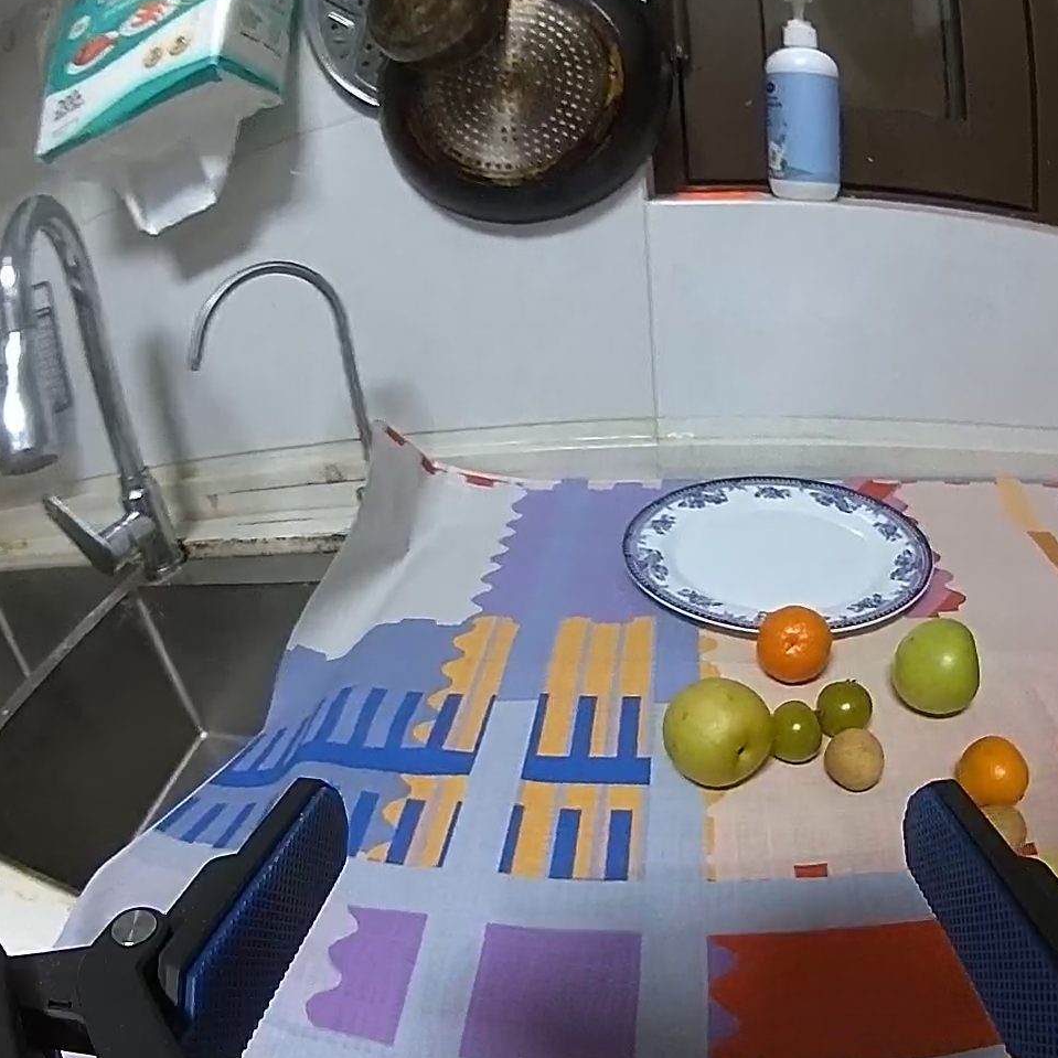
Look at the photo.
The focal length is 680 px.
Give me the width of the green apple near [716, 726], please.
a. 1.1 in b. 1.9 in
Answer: b.
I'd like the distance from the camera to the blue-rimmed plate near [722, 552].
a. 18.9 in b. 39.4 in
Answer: a.
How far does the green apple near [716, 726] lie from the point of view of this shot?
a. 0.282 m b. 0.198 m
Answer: a.
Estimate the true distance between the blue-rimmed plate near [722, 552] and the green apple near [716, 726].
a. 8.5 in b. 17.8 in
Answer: a.
